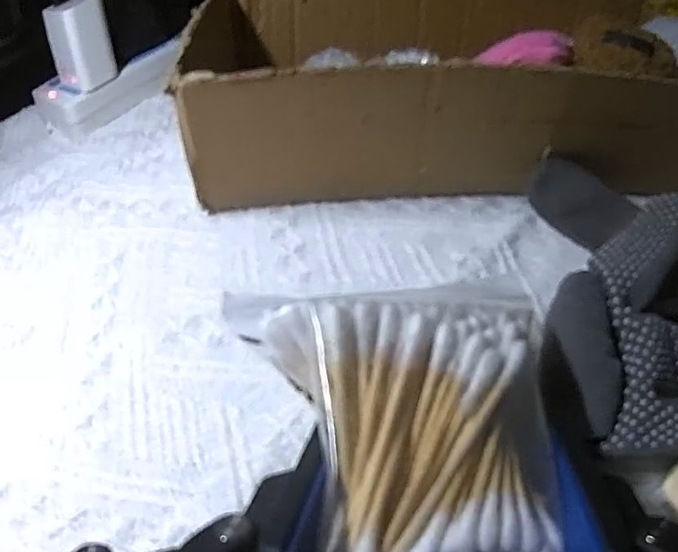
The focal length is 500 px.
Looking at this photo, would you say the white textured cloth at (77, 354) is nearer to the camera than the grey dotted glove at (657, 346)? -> no
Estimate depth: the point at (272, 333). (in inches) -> 4
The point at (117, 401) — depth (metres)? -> 0.15
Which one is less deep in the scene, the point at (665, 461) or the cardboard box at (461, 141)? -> point at (665, 461)
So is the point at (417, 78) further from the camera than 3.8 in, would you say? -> yes
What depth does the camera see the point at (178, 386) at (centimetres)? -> 15
